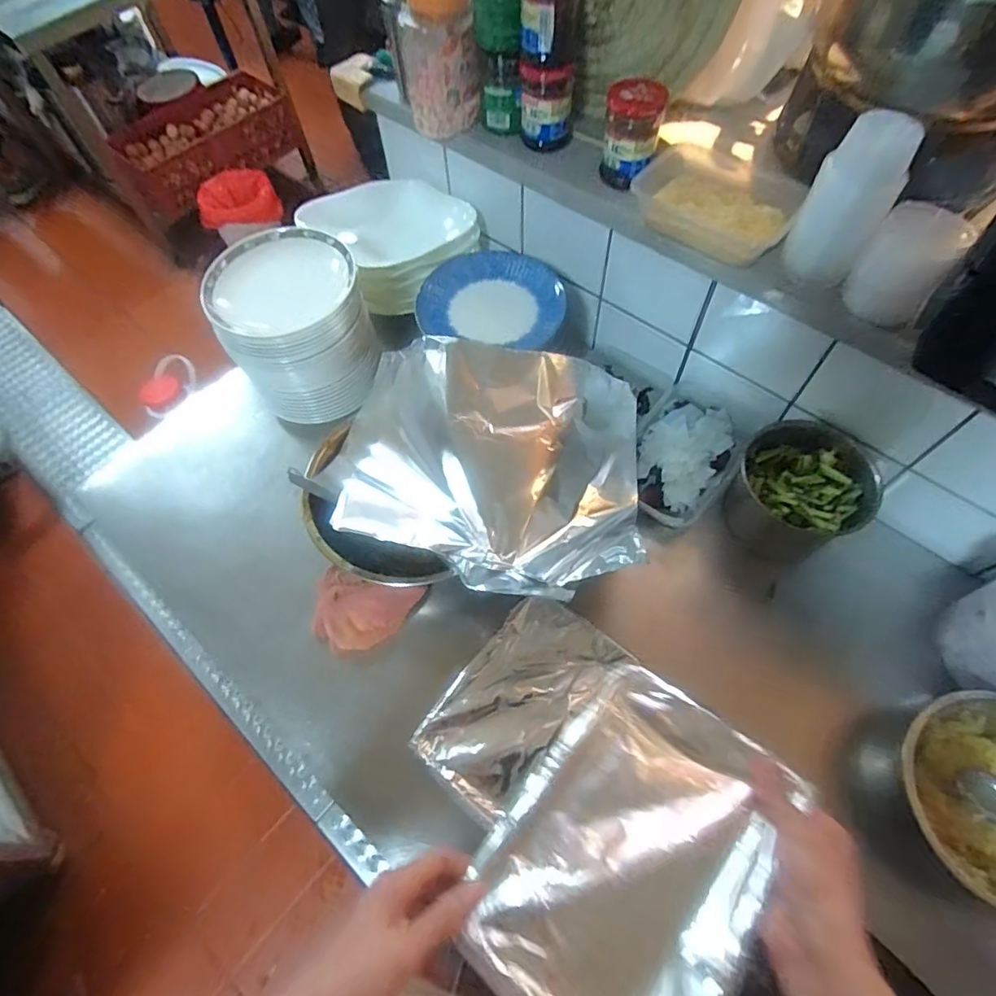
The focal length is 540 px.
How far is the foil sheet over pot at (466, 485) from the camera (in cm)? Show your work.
Edges: (324, 475), (637, 475)
True span: about 38.1 cm
Span in the image = 637 - 324 = 313 px
Depth = focal length * true span / span in the image = 540 * 38.1 / 313 = 65.7 cm
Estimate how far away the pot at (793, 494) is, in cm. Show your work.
Edges: (722, 499), (882, 499)
True span: about 20.4 cm
Span in the image = 882 - 722 = 160 px
Depth = focal length * true span / span in the image = 540 * 20.4 / 160 = 68.8 cm
